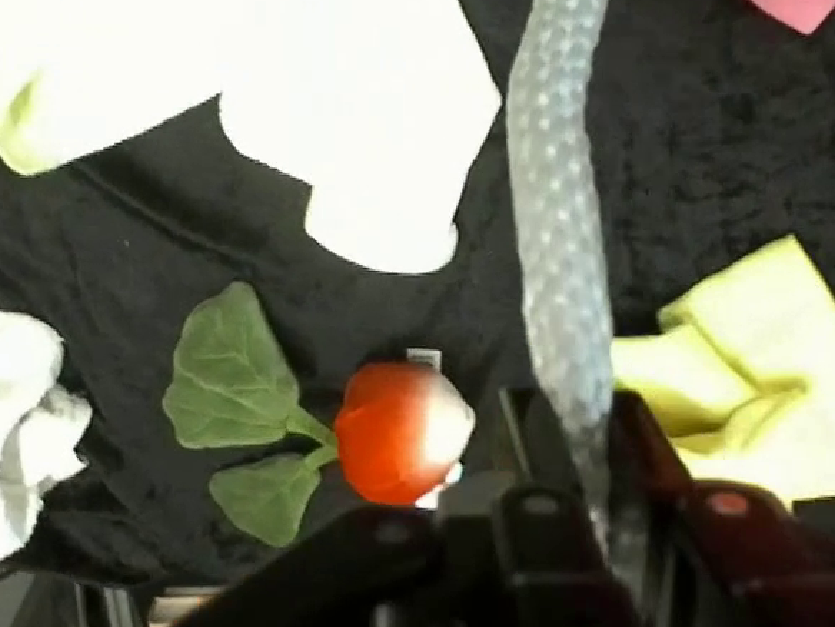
How far is it from the yellow cloth at x=752, y=380 over to the green leaf at x=262, y=491?
a: 0.186 meters
b: 0.308 meters
Answer: b
From this photo, how wide is the green leaf at x=262, y=491?
a: 0.126 meters
b: 0.059 meters
Answer: b
Of the two, the yellow cloth at x=752, y=380 and the green leaf at x=262, y=491, which is closest to the camera?
a: the green leaf
b: the yellow cloth
Answer: b
